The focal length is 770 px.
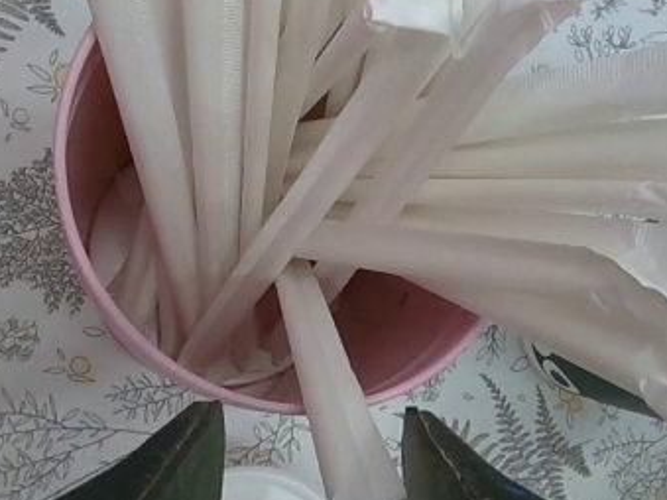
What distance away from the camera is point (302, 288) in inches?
7.22

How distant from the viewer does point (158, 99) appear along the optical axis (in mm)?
165

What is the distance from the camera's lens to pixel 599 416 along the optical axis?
1.154ft

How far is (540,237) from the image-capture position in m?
0.145

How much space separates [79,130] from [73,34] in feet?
0.514

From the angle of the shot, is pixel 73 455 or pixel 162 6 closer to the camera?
pixel 162 6

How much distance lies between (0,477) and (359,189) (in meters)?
0.197

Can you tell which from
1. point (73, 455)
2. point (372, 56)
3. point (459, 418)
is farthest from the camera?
point (459, 418)

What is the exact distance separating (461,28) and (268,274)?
76 mm

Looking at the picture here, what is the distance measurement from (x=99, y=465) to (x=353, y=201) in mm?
176

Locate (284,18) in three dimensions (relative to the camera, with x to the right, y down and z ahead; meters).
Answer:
(-0.010, -0.045, 0.157)

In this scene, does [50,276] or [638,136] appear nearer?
[638,136]

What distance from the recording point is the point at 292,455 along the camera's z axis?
1.028ft

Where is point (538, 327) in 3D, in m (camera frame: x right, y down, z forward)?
(0.038, 0.015, 0.145)

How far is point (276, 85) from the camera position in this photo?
0.168 metres

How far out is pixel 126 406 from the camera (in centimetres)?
30.0

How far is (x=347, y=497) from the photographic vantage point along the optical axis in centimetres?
12.2

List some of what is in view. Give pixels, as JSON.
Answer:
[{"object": "pink cup", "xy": [79, 168]}]
